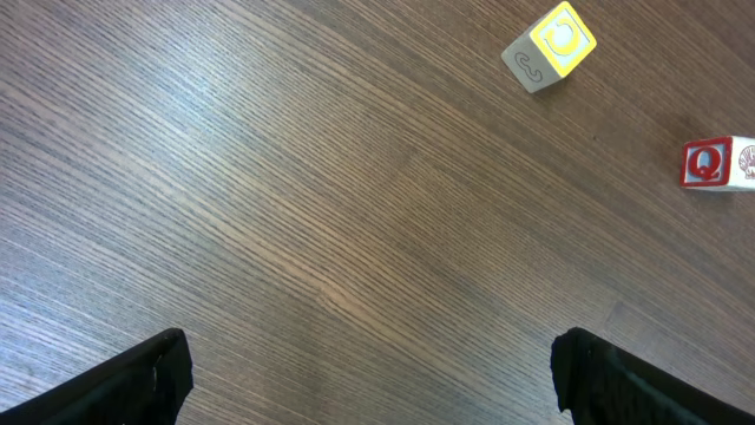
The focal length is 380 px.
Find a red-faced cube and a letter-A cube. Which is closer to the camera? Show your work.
Red-faced cube: pixel (720, 158), depth ≈ 22.8 cm
Letter-A cube: pixel (557, 41), depth ≈ 19.8 cm
Comparison: 19.8 < 22.8
Answer: letter-A cube
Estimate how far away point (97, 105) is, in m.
0.188
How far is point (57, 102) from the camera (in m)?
0.184
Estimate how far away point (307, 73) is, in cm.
20.6
